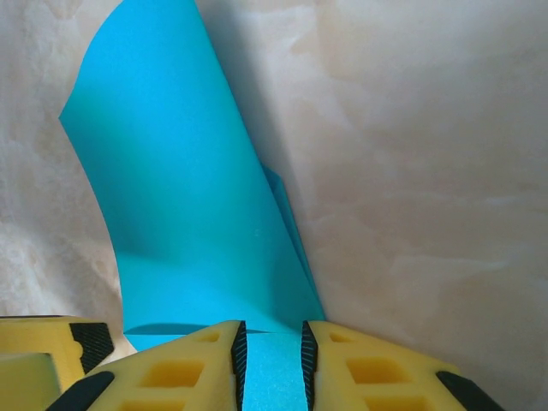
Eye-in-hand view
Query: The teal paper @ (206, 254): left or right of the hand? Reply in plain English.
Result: The lateral correction needed for the teal paper @ (206, 254) is to the left.
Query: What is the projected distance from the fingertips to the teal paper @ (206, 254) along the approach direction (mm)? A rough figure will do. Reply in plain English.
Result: For the fingertips to be even with the teal paper @ (206, 254), the arm must advance 26 mm.
